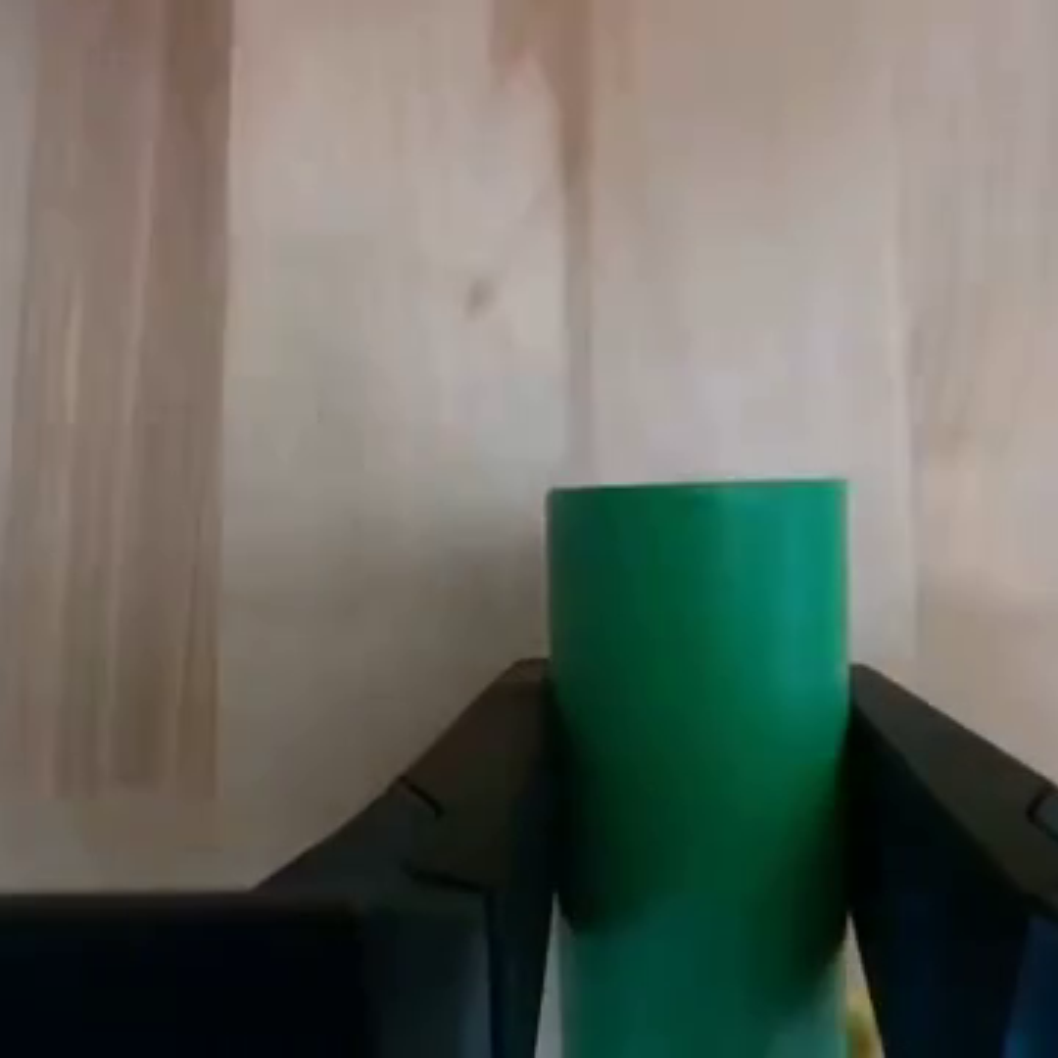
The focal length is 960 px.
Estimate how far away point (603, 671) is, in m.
0.087
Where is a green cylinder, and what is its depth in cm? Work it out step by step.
Position in the image: (695, 568)
Opposite edges: (572, 772), (839, 768)
Span in the image = √((839 - 572)² + (772 - 768)²) = 267 px
True span ≈ 2.5 cm
Distance from the camera = focal length × true span / span in the image = 960 × 2.5 / 267 = 9.0 cm
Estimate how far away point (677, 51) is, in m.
0.133
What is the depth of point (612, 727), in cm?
8.7
